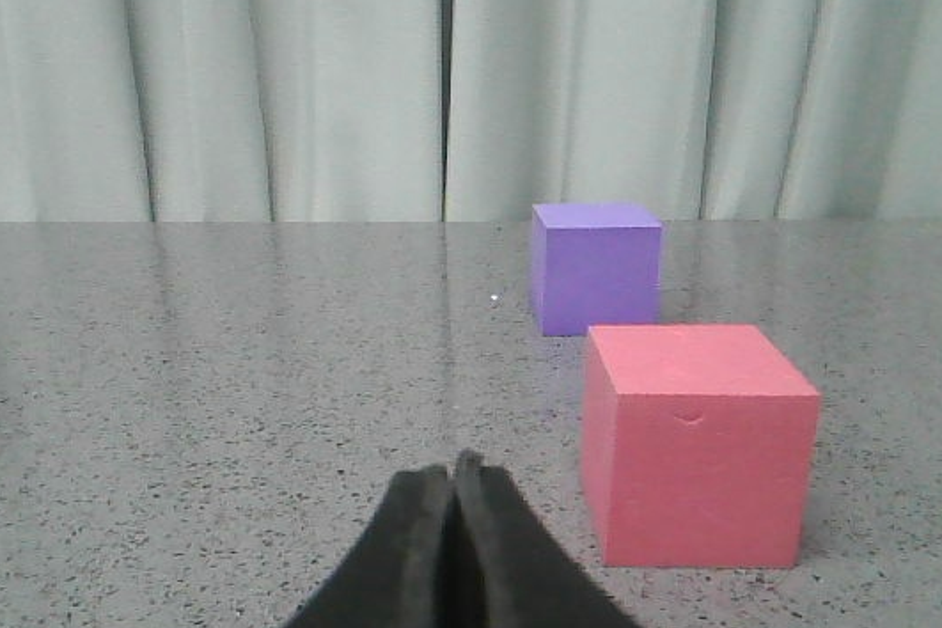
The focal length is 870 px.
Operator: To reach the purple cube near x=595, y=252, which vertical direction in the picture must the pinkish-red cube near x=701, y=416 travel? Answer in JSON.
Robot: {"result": "up"}
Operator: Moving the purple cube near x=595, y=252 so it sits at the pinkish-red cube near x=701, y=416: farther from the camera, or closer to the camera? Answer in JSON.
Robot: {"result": "closer"}
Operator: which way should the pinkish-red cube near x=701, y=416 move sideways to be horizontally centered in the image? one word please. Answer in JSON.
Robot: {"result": "left"}
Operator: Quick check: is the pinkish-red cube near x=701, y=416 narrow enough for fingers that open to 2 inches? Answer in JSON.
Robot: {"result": false}
